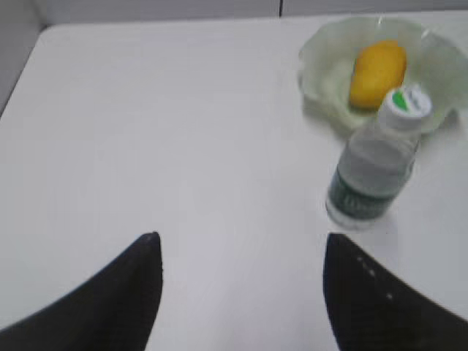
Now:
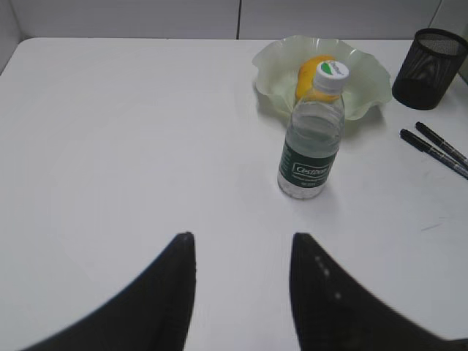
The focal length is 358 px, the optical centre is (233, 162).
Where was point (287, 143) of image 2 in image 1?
[339, 174]
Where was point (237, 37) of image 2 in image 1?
[279, 14]
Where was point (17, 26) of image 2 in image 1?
[38, 13]
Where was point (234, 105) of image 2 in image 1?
[275, 106]
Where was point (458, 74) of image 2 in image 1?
out of view
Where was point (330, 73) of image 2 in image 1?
[405, 109]
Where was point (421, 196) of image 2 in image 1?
out of view
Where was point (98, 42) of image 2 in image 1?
[124, 27]
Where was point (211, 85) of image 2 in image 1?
[250, 80]
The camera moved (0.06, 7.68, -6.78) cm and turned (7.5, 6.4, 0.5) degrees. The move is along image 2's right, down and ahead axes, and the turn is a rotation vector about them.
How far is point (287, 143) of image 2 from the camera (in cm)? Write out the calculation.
Match in image 1: (339, 174)
Lens distortion: small
Without the rotation = (339, 174) rotated by (-7.5, -6.4, -0.5) degrees = (298, 220)
Parallax in y = 220 - 143 = 77 px
Pixels from centre = 220 - 162 = 58 px
Depth = (focal length × move down - pixels from centre × move ahead) / parallax = (358 × 7.68 - 58 × (-6.78)) / 77 = (2749.44 - (-393.24)) / 77 = 3142.68 / 77 = 40.8 cm
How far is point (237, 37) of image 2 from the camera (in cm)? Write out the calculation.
Match in image 1: (279, 14)
Lens distortion: small
Without the rotation = (279, 14) rotated by (-7.5, -6.4, -0.5) degrees = (237, 67)
Parallax in y = 67 - 37 = 30 px
Pixels from centre = 67 - 162 = -95 px
Depth = (focal length × move down - pixels from centre × move ahead) / parallax = (358 × 7.68 - (-95) × (-6.78)) / 30 = (2749.44 - 644.1) / 30 = 2105.34 / 30 = 70.2 cm
